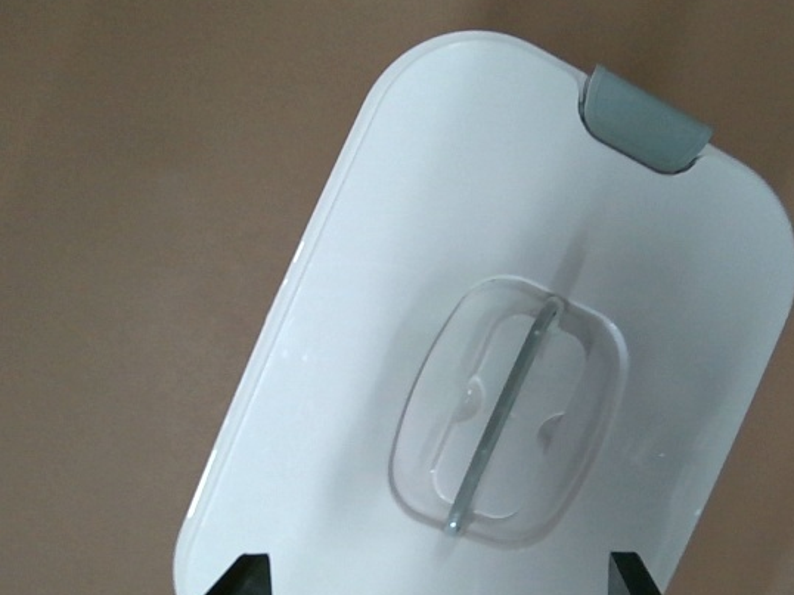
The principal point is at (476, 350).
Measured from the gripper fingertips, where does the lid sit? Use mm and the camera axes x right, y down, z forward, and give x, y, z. -38, -72, 95
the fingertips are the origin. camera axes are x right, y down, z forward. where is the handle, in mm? 23, -31, 115
